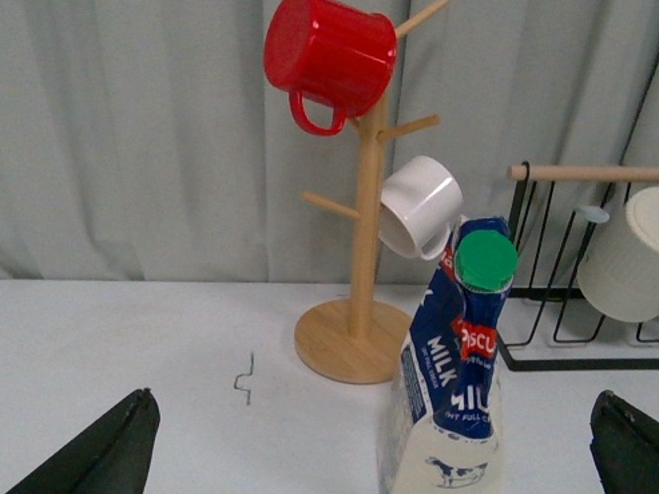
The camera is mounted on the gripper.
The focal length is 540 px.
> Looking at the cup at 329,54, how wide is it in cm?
9.2 cm
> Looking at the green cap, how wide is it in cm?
3.0 cm
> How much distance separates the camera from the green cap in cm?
26.9 cm
